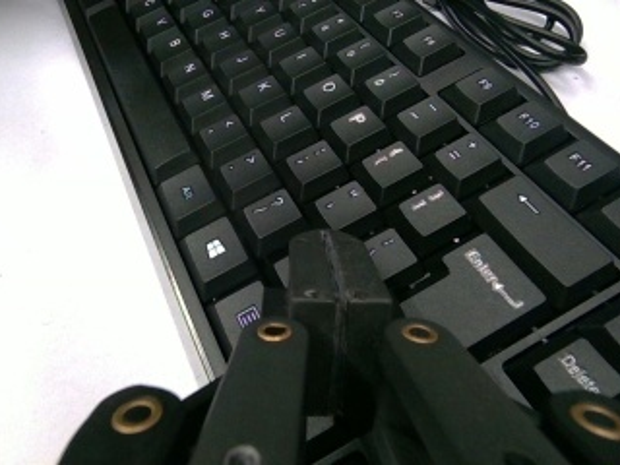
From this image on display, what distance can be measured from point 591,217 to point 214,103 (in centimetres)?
12.1

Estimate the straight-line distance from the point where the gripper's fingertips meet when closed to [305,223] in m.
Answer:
0.014

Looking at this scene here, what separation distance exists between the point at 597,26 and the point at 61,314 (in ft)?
0.766

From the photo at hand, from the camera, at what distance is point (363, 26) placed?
0.167m

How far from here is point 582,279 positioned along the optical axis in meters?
0.104

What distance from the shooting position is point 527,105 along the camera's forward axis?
0.431 feet

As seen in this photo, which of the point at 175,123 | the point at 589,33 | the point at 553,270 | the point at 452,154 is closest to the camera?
the point at 553,270

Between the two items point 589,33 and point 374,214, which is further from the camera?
point 589,33

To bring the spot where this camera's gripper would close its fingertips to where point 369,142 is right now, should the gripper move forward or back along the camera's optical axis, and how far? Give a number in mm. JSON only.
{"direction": "forward", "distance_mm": 21}

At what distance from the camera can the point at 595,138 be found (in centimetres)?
12.7

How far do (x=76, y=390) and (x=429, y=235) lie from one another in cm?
11.2

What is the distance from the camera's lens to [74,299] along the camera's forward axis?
0.137 metres

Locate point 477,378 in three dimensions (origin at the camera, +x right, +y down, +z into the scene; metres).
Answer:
(0.023, 0.020, 0.059)

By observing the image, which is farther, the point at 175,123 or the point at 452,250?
the point at 175,123

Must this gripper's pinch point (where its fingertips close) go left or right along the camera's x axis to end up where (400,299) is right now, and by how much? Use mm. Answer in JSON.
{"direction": "right", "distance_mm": 22}

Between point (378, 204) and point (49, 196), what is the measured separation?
0.130 meters

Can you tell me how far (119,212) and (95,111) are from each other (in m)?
0.062

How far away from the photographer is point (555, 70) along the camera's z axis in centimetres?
16.9

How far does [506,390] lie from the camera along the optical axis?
0.098m

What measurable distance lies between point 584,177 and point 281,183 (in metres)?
0.084

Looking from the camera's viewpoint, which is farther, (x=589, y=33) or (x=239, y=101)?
(x=589, y=33)

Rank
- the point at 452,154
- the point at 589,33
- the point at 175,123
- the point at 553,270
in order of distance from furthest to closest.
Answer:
the point at 589,33 > the point at 175,123 > the point at 452,154 > the point at 553,270

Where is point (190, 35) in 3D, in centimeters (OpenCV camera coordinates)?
(-5.1, -8.5, 17.7)

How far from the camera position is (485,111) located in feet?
0.440

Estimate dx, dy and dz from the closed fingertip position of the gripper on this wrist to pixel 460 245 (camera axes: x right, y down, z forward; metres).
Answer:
(0.039, -0.003, 0.002)

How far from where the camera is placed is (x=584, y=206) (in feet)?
0.385

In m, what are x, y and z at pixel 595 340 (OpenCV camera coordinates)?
(0.065, 0.024, 0.100)
